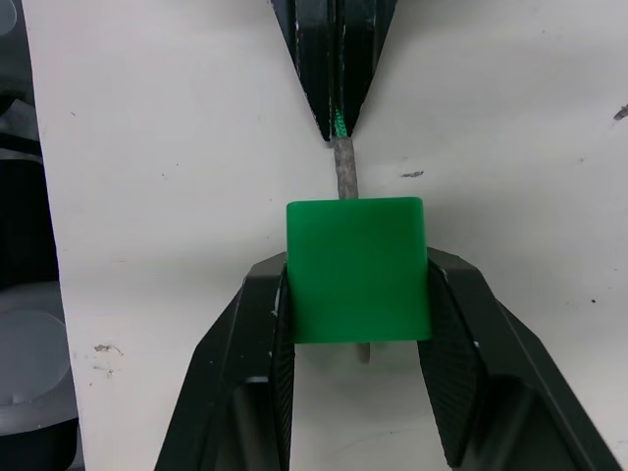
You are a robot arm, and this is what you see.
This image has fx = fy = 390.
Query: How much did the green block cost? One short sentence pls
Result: I can't tell the block's price from a photo.
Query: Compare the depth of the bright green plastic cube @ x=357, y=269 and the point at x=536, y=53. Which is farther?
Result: point at x=536, y=53
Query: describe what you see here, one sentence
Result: A green block is held between two black gripper fingers over a scuffed white surface, with a thin grey rod-like thing and a black pointed tip behind it.
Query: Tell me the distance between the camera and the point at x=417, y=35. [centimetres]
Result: 10.7
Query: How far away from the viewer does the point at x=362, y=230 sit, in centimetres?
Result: 7.9
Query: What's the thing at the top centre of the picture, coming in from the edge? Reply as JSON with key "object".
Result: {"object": "black pointed tool tip, like closed tweezers or a gripper's jaws"}
